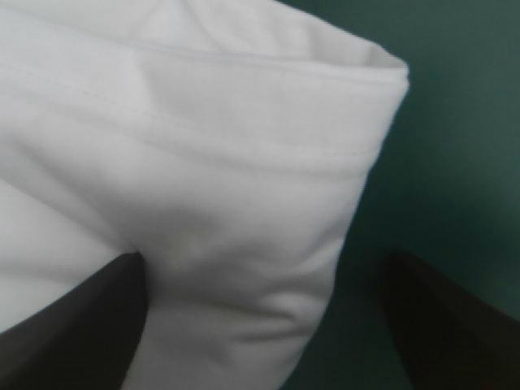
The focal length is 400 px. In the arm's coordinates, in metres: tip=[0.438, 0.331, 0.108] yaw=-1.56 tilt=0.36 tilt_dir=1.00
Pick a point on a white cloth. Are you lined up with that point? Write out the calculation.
White cloth: at (203, 136)
Spot straight below the gripper: (263, 281)
Gap right in the picture ~ -0.014 m
Gap up in the picture ~ 0.044 m
Picture right, in the arm's axes = (cos(yaw), sin(yaw)) = (cos(-1.56), sin(-1.56)) = (0.011, -1.000)
Picture up, in the arm's axes = (-sin(yaw), cos(yaw)) = (1.000, 0.011)
Move = gap right * picture right + gap up * picture up = -0.014 * (0.011, -1.000) + 0.044 * (1.000, 0.011) = (0.044, 0.014) m
Goal = tip + move = (0.438, 0.331) + (0.044, 0.014) = (0.482, 0.345) m
Length of the move = sqrt(0.044**2 + 0.014**2) = 0.046 m
Lined up (within 0.02 m)? 0.046 >= 0.02, so no
